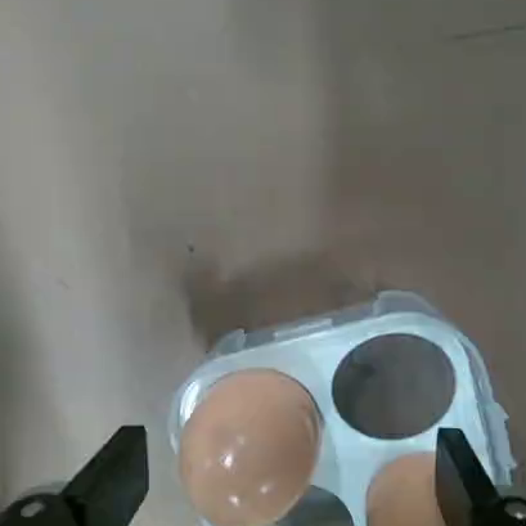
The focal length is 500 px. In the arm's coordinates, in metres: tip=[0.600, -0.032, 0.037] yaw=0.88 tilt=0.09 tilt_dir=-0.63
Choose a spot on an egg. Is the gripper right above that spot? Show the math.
Egg: pixel (251, 436)
Spot straight below the gripper: (294, 437)
Offset right in the picture ≈ -0.012 m
Offset up in the picture ≈ 0.008 m
Picture right, in the arm's axes = (cos(yaw), sin(yaw)) = (cos(0.88), sin(0.88)) = (0.637, 0.771)
Picture up, in the arm's axes = (-sin(yaw), cos(yaw)) = (-0.771, 0.637)
Move = offset right * picture right + offset up * picture up = -0.012 * (0.637, 0.771) + 0.008 * (-0.771, 0.637) = (-0.014, -0.004) m
New position = tip + move = (0.600, -0.032) + (-0.014, -0.004) = (0.586, -0.036) m
Length of the move = sqrt((-0.014)^2 + (-0.004)^2) = 0.015 m
Lined up (within 0.02 m)? 0.015 < 0.02, so yes
